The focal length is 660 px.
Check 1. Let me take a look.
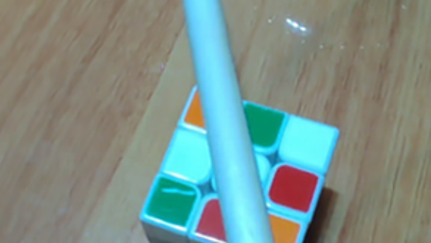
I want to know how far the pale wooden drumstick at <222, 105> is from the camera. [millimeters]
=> 229
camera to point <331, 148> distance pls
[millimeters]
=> 235
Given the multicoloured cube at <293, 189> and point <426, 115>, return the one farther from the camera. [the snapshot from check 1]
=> point <426, 115>
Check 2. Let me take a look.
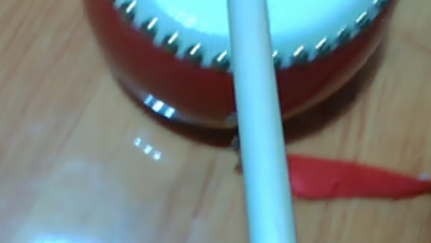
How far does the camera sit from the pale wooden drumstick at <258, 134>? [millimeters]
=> 204
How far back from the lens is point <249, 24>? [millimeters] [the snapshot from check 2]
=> 229
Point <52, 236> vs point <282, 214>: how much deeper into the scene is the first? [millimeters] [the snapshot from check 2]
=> 208
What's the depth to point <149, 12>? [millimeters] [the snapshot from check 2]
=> 326
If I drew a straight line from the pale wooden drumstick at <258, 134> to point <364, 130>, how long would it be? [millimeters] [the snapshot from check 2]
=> 245
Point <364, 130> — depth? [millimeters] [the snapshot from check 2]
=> 436
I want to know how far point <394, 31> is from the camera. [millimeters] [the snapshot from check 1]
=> 320
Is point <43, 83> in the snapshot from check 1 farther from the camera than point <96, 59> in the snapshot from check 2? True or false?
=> false
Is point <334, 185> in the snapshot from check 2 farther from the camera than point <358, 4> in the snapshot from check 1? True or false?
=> true
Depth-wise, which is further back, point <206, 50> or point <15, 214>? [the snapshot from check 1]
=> point <15, 214>
